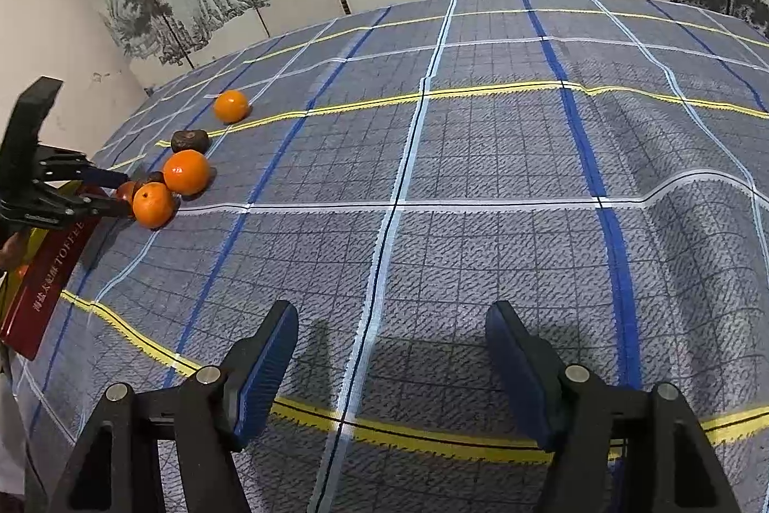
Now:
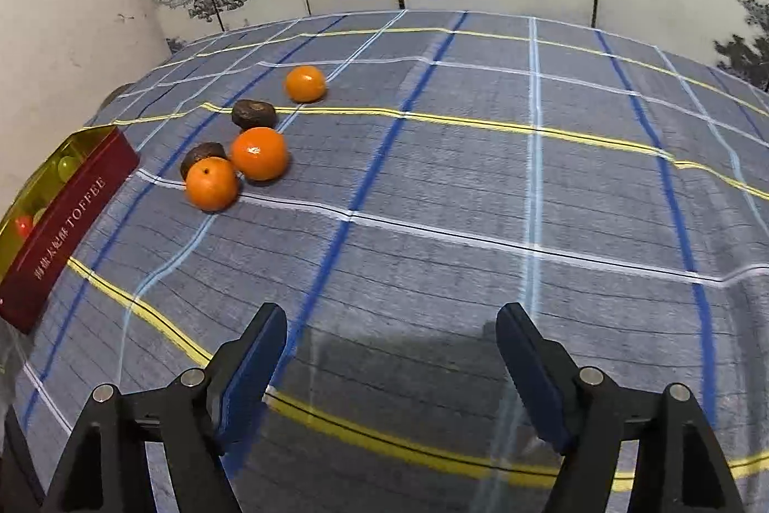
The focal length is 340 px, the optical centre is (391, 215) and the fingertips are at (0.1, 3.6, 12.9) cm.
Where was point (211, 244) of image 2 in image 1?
[153, 254]
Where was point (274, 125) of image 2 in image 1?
[206, 147]
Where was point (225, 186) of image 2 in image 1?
[159, 205]
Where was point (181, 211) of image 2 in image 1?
[136, 233]
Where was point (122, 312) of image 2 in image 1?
[91, 318]
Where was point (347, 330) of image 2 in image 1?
[230, 300]
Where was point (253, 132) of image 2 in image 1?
[177, 155]
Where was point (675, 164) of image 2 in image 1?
[585, 92]
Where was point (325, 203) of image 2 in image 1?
[231, 202]
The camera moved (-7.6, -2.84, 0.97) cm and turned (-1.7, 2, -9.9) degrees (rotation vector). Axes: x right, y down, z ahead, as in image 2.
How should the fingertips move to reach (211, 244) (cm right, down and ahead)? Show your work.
In image 1: (153, 254)
Lens distortion: too large to triangulate
Depth ≈ 19.7 cm
Right of the camera ≈ -11.7 cm
Down from the camera ≈ 1.9 cm
From the fingertips = (right, down, depth) - fingertips = (-11.7, 1.9, 19.7) - (0.1, 3.6, 12.9) = (-11.8, -1.7, 6.8) cm
Between the fingers? no
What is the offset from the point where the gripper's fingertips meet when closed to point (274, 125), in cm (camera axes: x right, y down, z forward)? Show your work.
In image 1: (206, 147)
Lens distortion: too large to triangulate
Depth ≈ 28.4 cm
Right of the camera ≈ -10.5 cm
Down from the camera ≈ -8.0 cm
From the fingertips = (right, down, depth) - fingertips = (-10.5, -8.0, 28.4) - (0.1, 3.6, 12.9) = (-10.6, -11.6, 15.5) cm
Between the fingers? no
